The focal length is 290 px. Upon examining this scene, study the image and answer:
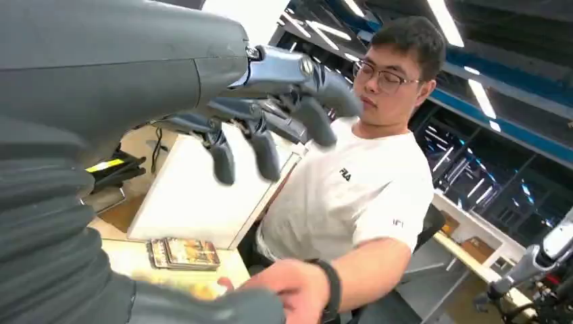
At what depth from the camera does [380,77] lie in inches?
23.89

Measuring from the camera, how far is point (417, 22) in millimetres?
569
